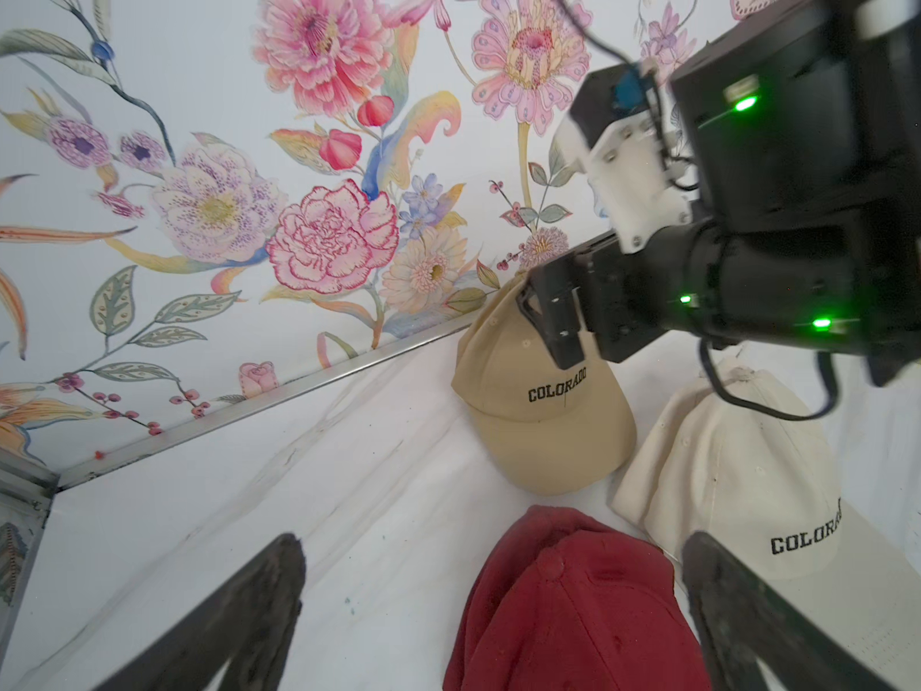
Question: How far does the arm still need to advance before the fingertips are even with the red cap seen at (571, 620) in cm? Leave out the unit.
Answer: 6.7

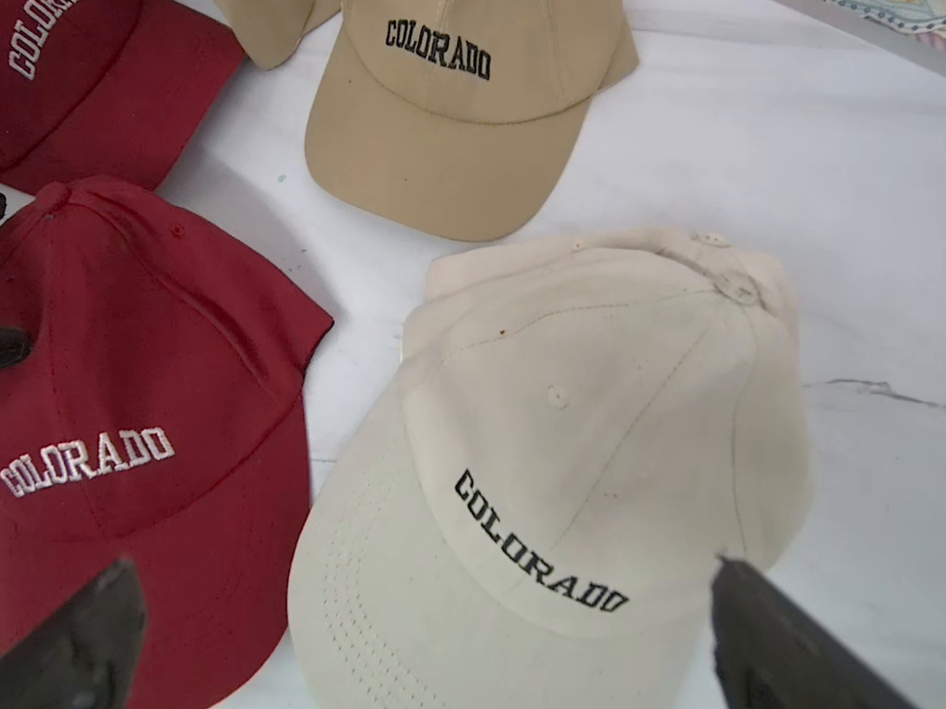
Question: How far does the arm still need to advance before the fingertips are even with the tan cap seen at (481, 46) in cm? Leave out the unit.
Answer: 29.5

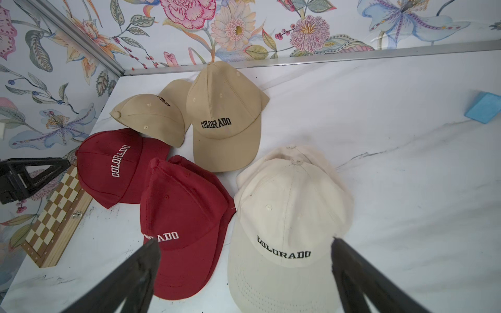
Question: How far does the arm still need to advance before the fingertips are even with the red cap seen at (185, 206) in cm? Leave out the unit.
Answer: 15.5

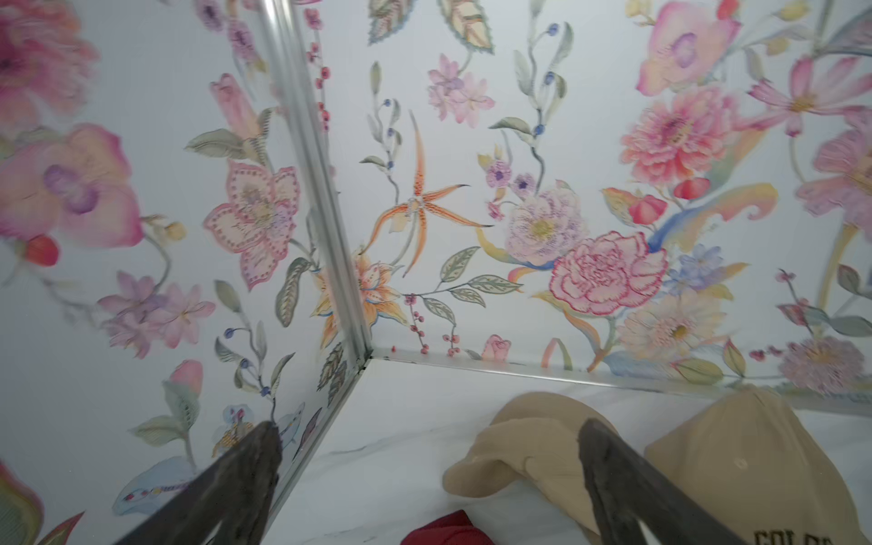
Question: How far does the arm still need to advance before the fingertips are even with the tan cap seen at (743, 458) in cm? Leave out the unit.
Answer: 10.8

